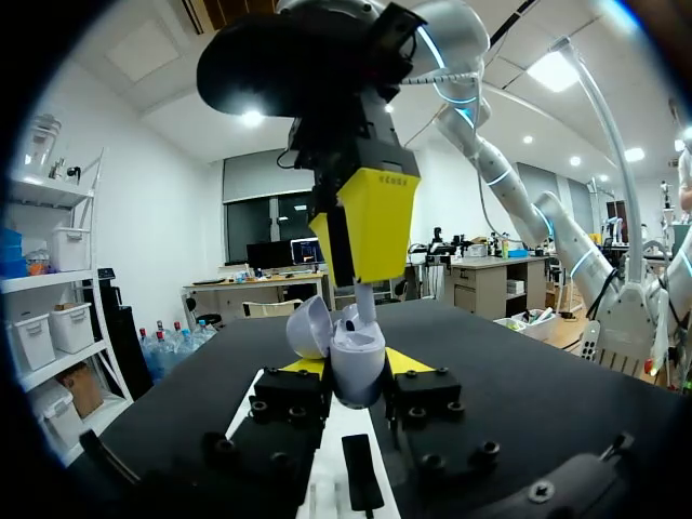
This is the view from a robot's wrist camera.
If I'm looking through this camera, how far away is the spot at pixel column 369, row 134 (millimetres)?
around 71 millimetres
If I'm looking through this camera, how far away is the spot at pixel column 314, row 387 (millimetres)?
around 71 millimetres
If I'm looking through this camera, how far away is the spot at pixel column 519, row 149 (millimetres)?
around 2590 millimetres
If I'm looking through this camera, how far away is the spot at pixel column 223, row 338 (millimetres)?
around 479 millimetres
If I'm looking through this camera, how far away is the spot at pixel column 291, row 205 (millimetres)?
around 2896 millimetres
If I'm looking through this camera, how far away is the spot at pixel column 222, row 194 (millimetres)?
around 2708 millimetres
